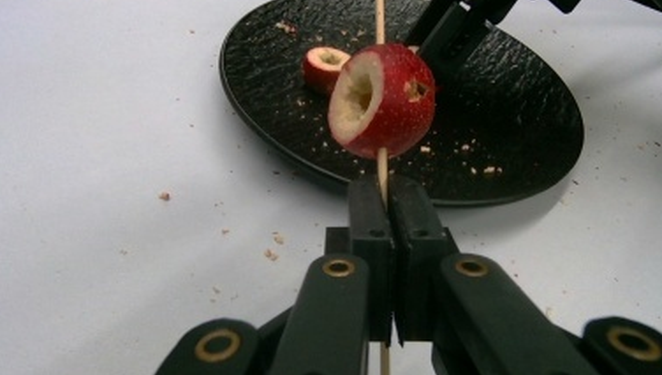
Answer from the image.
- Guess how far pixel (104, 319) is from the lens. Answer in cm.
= 13.2
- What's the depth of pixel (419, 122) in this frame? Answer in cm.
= 8.5
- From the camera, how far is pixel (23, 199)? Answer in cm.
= 15.9
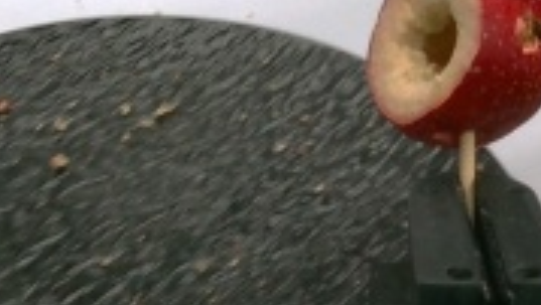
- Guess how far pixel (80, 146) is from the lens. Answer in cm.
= 22.7
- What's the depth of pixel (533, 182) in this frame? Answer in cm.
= 25.6
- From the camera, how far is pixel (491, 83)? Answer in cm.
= 8.4
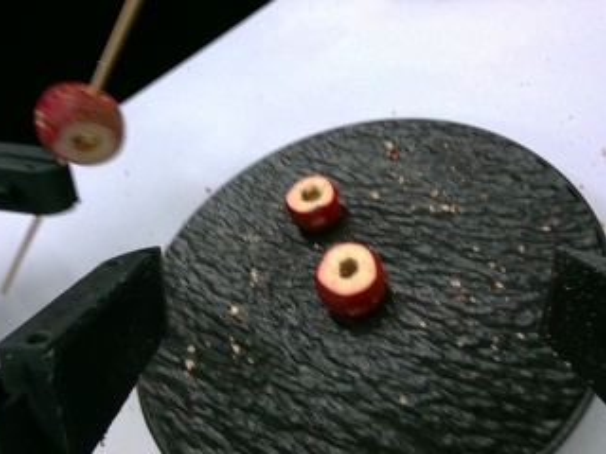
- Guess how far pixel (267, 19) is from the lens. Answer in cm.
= 52.9
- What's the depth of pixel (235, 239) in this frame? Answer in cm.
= 23.7
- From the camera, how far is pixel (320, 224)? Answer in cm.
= 21.6
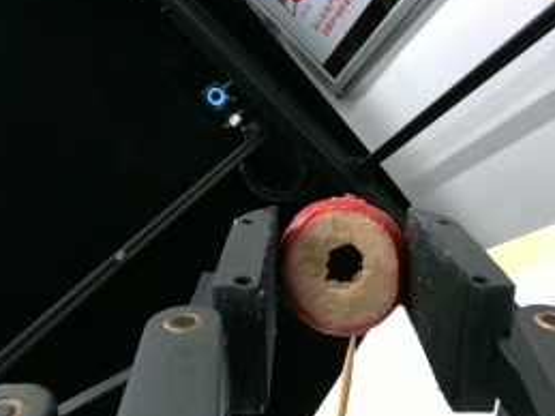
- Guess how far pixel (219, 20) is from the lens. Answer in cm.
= 167.6
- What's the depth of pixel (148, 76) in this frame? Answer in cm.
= 161.4
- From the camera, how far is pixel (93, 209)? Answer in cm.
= 142.2
